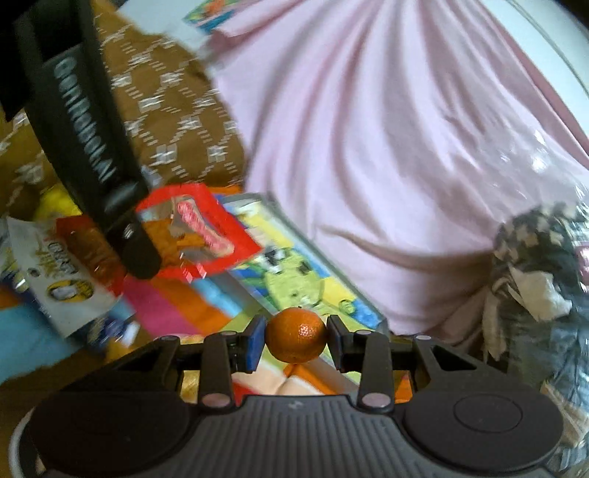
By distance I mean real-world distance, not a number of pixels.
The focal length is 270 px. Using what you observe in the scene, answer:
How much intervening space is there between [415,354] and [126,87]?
45.3 cm

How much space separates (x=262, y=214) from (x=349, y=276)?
0.670ft

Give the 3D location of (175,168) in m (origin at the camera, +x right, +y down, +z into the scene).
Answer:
(-0.170, -0.124, 0.344)

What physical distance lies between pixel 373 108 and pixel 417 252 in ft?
1.010

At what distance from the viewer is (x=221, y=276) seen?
0.956ft

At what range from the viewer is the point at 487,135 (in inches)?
17.76

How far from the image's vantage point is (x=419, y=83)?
18.60 inches

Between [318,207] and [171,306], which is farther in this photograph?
[318,207]

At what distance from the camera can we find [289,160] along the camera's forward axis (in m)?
0.510

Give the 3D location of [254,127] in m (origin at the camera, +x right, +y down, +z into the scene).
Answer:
(-0.084, -0.257, 0.497)

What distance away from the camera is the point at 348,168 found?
1.650ft

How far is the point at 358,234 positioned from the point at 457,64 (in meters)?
0.489

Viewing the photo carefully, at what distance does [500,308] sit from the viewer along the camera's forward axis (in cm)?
37.5

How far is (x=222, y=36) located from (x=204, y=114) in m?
0.327

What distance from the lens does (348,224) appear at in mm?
507

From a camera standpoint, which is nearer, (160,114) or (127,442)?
(127,442)

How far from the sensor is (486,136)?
452mm

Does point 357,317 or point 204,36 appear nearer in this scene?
point 357,317

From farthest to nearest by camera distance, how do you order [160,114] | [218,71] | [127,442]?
[218,71], [160,114], [127,442]

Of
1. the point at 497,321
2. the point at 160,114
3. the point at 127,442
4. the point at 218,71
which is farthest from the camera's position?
the point at 218,71

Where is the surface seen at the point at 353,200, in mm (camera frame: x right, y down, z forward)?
(108, -105, 506)

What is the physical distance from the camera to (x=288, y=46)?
466 mm

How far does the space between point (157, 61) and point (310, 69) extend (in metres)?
0.303
